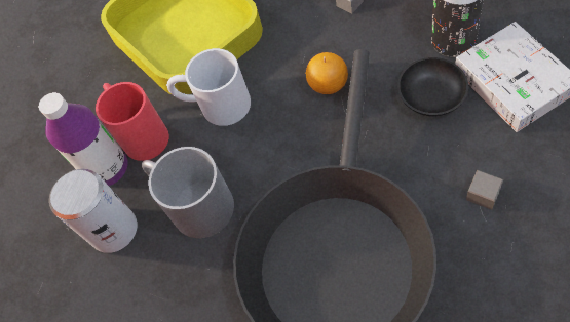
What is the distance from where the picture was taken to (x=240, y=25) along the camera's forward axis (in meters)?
0.990

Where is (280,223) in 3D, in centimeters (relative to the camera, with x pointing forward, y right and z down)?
(81.8, -0.5, 8.0)

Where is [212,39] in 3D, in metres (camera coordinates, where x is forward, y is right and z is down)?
(0.985, -0.115, -0.192)

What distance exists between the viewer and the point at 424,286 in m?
0.721

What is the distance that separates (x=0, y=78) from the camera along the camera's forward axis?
3.339 ft

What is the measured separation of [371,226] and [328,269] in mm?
78

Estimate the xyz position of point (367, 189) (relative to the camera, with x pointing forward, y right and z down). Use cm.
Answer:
(80.0, 10.5, 3.6)

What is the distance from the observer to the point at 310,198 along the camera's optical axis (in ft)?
2.694

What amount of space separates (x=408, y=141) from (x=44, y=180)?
518 millimetres

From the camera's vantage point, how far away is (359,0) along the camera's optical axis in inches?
38.00

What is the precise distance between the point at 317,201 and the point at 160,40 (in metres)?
0.387

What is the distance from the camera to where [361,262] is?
77.7 centimetres

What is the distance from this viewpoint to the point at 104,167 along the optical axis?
2.798 feet

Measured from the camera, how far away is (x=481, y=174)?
30.67 inches

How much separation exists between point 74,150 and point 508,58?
0.590 meters

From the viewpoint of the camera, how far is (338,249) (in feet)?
2.588
